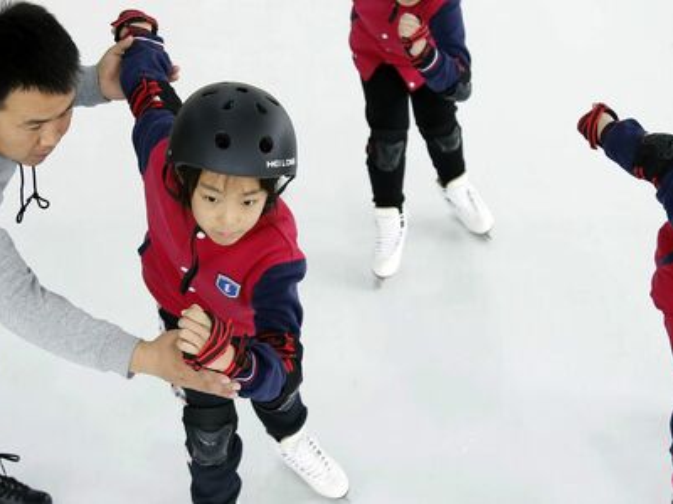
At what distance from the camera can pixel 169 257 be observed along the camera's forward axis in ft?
7.17

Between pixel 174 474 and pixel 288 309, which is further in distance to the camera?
pixel 174 474

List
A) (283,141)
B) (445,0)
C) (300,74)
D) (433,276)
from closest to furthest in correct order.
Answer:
(283,141), (445,0), (433,276), (300,74)

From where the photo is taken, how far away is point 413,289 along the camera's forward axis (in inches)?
126

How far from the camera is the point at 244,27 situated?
14.8 ft

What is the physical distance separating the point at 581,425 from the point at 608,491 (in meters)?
0.21

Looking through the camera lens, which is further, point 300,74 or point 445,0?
point 300,74

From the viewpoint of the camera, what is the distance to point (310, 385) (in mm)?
2867

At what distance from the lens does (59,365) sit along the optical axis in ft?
9.52

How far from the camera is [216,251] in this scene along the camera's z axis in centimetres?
201

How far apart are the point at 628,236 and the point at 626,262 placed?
136mm

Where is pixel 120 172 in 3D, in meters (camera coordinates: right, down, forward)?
(-0.74, -0.27, 3.63)

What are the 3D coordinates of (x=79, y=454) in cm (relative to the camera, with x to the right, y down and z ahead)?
(-64, 51, 267)

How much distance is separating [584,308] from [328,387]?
31.6 inches

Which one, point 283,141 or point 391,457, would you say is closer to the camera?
point 283,141

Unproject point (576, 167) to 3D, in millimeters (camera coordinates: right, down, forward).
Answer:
(810, -288, 3697)

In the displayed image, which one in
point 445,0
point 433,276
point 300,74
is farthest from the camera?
point 300,74

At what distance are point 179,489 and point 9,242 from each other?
106 centimetres

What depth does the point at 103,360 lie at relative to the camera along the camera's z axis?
1730mm

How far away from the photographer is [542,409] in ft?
9.23

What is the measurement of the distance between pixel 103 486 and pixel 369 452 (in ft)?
2.16

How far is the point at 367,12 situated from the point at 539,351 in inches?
40.6

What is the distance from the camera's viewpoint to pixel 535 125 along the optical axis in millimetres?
3911
